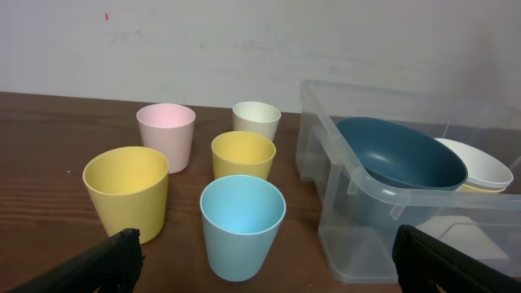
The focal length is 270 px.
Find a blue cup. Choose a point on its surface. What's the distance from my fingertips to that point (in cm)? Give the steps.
Where the fingertips would meet: at (259, 240), depth ~ 9.5 cm
Blue cup: at (242, 203), depth ~ 27.7 cm
Ahead = object depth - fingertip depth = 27.7 - 9.5 = 18.2 cm
Right of the fingertips ~ -1.9 cm
Down from the fingertips ~ 2.5 cm
Total distance = sqrt(ahead**2 + right**2 + down**2) = sqrt(18.2**2 + (-1.9)**2 + 2.5**2) = 18.5 cm
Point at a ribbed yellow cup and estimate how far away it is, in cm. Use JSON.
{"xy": [125, 174], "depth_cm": 29.3}
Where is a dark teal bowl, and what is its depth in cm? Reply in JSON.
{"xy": [404, 158], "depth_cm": 40.1}
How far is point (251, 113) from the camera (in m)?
0.436
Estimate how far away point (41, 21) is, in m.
0.479
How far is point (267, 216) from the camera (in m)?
0.264
